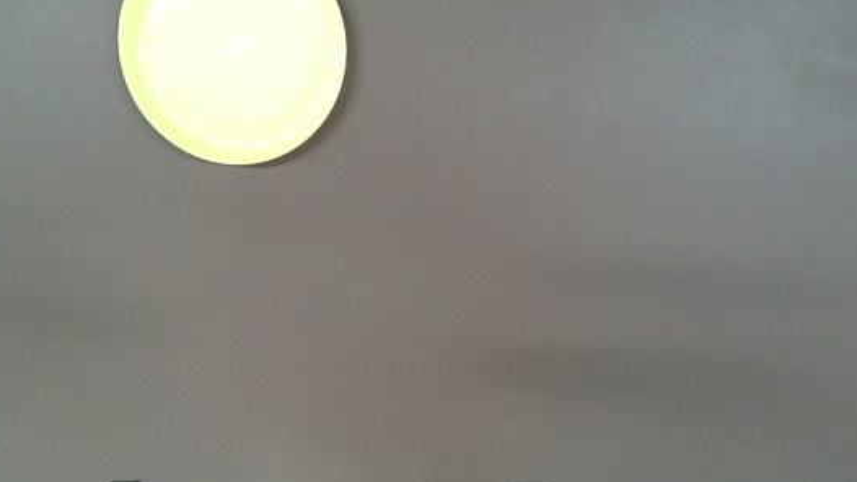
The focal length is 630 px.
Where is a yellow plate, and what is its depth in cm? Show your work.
Location: (233, 43)
Opposite edges: (119, 43), (346, 43)
Span in pixels = 346 - 119 = 227 px
Actual span ≈ 18.5 cm
Distance from the camera = focal length * actual span / span in pixels = 630 * 18.5 / 227 = 51.3 cm
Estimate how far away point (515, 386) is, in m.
0.592
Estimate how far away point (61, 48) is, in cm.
52.6
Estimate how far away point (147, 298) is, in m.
0.580
